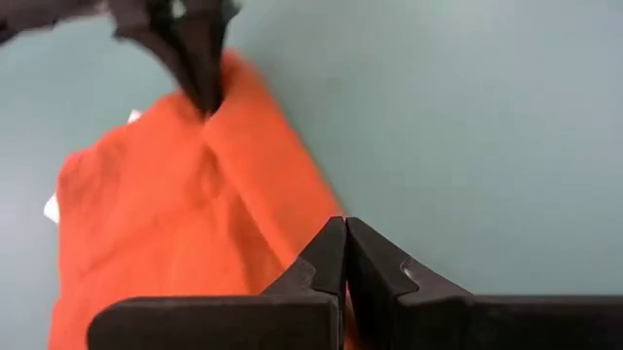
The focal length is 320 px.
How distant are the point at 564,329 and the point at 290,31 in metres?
0.285

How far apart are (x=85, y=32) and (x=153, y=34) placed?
38.1cm

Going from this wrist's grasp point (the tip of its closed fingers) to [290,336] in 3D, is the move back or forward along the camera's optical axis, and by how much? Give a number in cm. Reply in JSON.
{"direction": "back", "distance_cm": 7.3}

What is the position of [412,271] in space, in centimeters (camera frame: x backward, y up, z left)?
(-6.7, -2.0, -2.1)

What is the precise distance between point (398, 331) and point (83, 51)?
1.758 feet

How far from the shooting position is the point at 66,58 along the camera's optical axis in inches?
17.01

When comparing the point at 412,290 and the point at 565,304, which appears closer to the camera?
the point at 565,304

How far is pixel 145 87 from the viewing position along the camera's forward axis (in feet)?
1.014

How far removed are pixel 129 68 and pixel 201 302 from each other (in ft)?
1.282

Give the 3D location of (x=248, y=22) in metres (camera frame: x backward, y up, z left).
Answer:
(-0.310, 0.152, 0.065)

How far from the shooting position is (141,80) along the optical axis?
321 millimetres

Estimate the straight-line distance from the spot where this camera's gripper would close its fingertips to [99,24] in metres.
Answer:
0.533

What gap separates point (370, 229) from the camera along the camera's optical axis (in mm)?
93

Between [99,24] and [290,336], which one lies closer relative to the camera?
[290,336]

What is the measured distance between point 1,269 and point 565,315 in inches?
12.70

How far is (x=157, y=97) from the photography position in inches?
11.43

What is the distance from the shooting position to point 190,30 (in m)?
0.193

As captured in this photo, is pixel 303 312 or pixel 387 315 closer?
pixel 303 312

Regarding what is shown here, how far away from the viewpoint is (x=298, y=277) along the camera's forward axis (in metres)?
0.065

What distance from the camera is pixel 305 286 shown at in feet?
0.202

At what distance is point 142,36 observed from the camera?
0.633ft

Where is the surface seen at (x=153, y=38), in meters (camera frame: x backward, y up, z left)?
(-0.192, 0.085, 0.099)

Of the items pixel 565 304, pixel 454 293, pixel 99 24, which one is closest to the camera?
pixel 565 304

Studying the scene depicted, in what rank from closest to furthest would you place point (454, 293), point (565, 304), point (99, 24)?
point (565, 304) → point (454, 293) → point (99, 24)

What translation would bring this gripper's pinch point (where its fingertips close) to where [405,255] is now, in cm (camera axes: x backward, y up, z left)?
(3.3, 0.0, -1.2)
